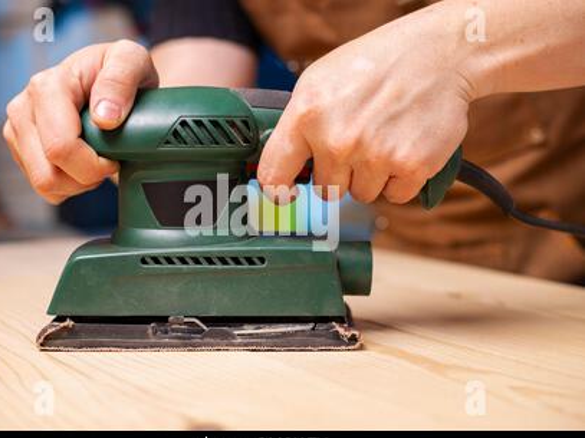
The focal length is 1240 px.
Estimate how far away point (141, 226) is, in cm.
72.5
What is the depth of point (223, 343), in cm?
69.9
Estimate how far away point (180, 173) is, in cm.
71.8
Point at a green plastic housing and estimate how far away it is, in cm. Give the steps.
Location: (201, 260)
Opposite edges: (84, 137), (368, 275)
Span in the image = sqrt((368 - 84)**2 + (275 - 137)**2) = 316 px
Physical span ~ 18.2 cm
Distance from the camera = focal length * physical span / span in the image = 1240 * 18.2 / 316 = 71.4 cm
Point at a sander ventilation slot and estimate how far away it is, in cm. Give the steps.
Location: (203, 260)
Opposite edges: (141, 260), (265, 262)
Span in the image = sqrt((265 - 141)**2 + (262 - 260)**2) = 124 px
Physical span ~ 7.1 cm
Distance from the camera = focal length * physical span / span in the image = 1240 * 7.1 / 124 = 71.0 cm
